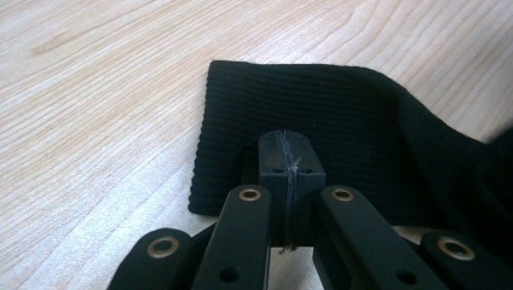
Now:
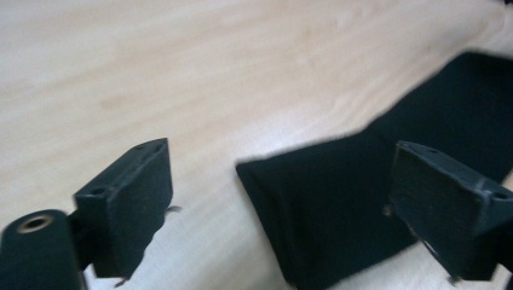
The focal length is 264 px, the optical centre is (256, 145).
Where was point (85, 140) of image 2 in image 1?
[17, 107]
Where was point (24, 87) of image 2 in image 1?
out of view
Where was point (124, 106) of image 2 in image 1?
[64, 52]
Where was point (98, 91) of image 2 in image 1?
[24, 33]
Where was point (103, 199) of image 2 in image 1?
on the gripper
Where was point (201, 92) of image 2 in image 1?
[167, 18]
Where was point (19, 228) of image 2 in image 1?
on the gripper
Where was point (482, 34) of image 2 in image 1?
out of view
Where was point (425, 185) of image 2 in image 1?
on the gripper
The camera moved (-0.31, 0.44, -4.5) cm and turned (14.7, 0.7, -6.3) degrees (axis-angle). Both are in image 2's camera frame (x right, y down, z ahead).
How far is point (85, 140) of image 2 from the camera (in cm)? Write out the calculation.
Match in image 1: (17, 107)
Lens distortion: small
Without the rotation = (17, 107) rotated by (-14.7, -0.7, 6.3) degrees = (17, 149)
Shift in x = 17 − 85 = -68 px
Pixels from centre = 17 − 256 = -239 px
Depth = (focal length × move right − pixels from centre × move ahead) / shift = (264 × (-0.31) − (-239) × (-4.5)) / (-68) = (-81.84 − 1075.5) / (-68) = -1157.34 / (-68) = 17.0 cm
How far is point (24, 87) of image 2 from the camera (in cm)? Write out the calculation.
Match in image 1: out of view, so can't triangulate
Depth by eye ≈ 19.7 cm
